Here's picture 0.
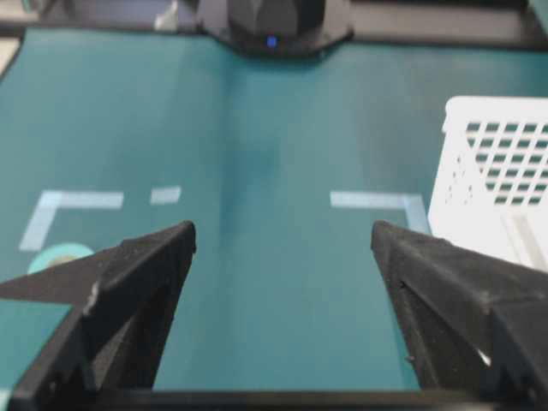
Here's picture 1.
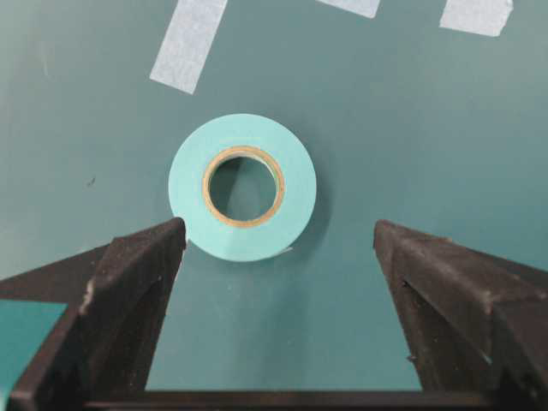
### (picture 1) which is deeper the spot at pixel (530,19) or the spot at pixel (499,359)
spot at pixel (530,19)

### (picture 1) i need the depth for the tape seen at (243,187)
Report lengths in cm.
21.5

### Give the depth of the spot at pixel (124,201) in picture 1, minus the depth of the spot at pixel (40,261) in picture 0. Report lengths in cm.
-23.6

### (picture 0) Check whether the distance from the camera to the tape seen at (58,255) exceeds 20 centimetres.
yes

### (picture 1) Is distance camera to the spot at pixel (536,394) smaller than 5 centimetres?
no

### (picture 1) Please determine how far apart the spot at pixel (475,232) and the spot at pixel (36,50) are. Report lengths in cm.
18.5

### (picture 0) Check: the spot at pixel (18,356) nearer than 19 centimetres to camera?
yes

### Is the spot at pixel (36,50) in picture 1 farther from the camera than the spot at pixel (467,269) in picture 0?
yes

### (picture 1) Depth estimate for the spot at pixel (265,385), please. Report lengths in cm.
21.0

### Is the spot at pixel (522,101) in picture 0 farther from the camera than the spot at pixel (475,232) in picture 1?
yes

